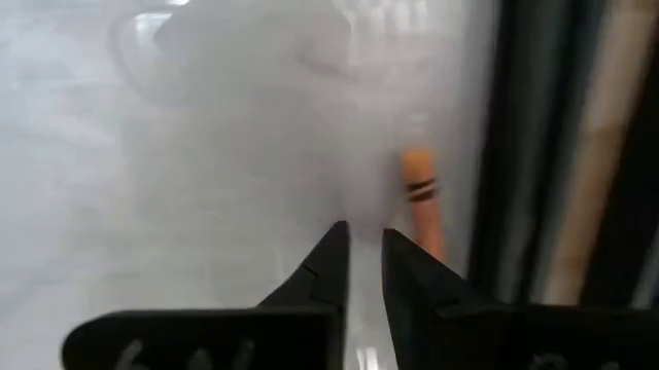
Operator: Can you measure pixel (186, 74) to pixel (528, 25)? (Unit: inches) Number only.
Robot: 3.6
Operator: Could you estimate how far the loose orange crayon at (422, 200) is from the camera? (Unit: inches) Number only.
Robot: 4.3
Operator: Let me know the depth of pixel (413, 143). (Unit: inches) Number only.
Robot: 4.1
